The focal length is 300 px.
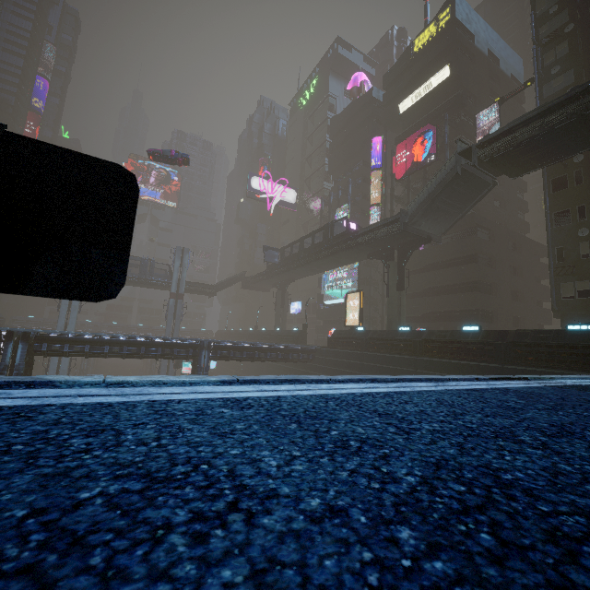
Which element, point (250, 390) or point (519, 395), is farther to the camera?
point (519, 395)

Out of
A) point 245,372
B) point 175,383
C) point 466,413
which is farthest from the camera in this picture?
point 245,372

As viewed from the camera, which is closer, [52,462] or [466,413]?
[52,462]

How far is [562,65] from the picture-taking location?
25172mm

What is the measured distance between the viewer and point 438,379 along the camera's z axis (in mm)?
4879

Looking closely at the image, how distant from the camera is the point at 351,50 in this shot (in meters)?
72.3

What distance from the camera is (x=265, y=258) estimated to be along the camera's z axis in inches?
1812

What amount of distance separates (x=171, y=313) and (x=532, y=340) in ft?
153

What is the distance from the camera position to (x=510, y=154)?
66.7 ft

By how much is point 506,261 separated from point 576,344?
71.8 feet

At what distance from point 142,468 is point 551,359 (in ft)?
68.8

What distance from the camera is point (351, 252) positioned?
34.3 m

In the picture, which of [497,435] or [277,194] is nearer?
[497,435]

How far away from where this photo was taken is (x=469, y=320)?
103ft

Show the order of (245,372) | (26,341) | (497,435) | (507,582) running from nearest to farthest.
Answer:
1. (507,582)
2. (497,435)
3. (26,341)
4. (245,372)

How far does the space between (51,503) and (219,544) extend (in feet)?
1.62

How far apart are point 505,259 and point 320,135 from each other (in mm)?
55850

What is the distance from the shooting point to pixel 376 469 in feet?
3.75

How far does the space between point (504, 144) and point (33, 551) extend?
2643 cm

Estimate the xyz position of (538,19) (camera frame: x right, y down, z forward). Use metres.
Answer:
(22.56, -25.46, 27.30)

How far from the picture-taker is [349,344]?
30.0m

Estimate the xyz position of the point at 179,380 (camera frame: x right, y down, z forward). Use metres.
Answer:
(-1.15, 0.85, 2.93)

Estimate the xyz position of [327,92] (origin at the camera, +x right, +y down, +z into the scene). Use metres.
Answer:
(7.90, -48.83, 71.19)
